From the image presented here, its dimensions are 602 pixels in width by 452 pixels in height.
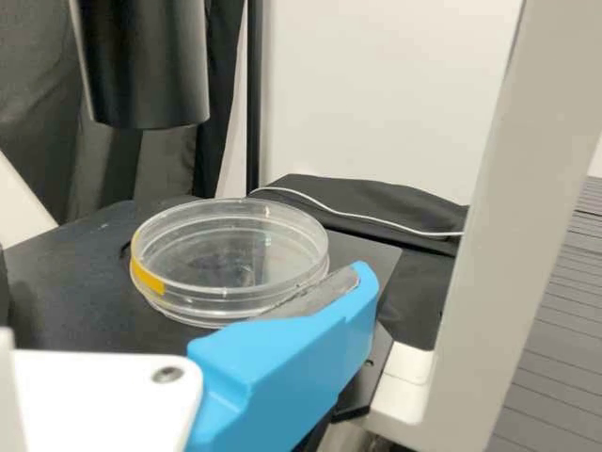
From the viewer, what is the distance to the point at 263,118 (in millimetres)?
858

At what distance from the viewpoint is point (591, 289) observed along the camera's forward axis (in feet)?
0.928

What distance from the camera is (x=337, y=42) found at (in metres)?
0.750

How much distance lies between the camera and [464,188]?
29.13 inches

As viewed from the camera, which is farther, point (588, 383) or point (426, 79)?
point (426, 79)

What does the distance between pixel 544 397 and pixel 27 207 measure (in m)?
0.282

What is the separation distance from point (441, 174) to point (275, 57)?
0.378 meters

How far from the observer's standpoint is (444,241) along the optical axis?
0.637 metres

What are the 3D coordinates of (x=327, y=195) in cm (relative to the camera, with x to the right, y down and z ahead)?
(5.0, -5.5, 77.6)

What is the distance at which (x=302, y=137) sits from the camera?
838mm

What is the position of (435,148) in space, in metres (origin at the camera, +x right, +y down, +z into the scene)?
(0.233, -0.134, 0.738)

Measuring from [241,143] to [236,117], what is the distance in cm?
5.4

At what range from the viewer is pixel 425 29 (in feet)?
2.238

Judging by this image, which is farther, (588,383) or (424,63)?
(424,63)

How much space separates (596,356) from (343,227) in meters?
0.465

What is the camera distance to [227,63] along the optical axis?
82.2cm
